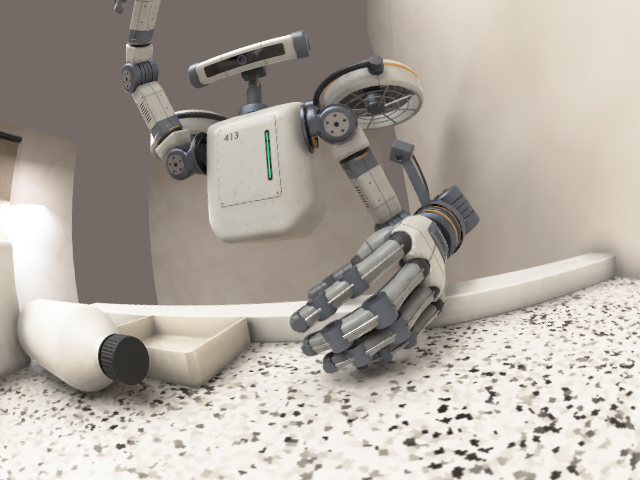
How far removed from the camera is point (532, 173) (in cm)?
35.7

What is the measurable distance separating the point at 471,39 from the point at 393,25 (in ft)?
2.645

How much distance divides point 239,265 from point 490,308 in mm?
3554

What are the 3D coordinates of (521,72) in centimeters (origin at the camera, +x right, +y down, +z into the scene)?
(36.8, -30.6, 29.5)

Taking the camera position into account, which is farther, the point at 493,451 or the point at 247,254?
the point at 247,254

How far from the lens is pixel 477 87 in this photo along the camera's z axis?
0.471m

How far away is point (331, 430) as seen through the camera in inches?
4.00

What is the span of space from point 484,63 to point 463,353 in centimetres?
60.5

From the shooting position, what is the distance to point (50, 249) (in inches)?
70.88

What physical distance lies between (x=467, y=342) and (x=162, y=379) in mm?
239

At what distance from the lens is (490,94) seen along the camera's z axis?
16.79 inches

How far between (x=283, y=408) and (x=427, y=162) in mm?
1130

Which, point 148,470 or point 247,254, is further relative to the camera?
point 247,254

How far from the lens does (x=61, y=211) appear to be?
198.7 cm

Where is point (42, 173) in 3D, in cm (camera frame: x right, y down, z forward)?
(-325.2, -77.9, 166.5)

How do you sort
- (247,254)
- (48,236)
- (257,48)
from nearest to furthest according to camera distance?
(257,48)
(48,236)
(247,254)

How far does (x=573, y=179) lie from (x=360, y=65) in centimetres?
49.4

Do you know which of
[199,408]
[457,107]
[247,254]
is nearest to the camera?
[199,408]

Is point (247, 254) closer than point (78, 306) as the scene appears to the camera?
No

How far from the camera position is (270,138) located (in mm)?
472

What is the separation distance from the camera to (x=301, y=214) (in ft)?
1.562

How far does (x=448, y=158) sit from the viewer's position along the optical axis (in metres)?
0.787

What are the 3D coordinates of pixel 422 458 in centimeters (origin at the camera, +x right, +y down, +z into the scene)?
(4.1, 8.8, 7.1)
